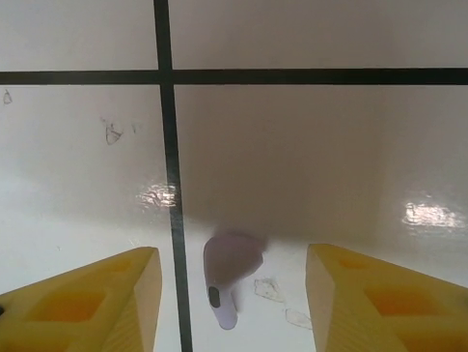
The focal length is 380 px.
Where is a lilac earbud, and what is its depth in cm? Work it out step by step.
Location: (232, 254)
Edges: (211, 306), (242, 234)
Size in the image = sqrt((242 - 211)^2 + (306 - 234)^2) = 78 px
True size ≈ 2.1 cm
Depth = focal length * true size / size in the image = 380 * 2.1 / 78 = 10.2 cm
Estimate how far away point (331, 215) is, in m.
0.103
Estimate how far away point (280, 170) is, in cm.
10.3
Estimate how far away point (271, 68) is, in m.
0.096
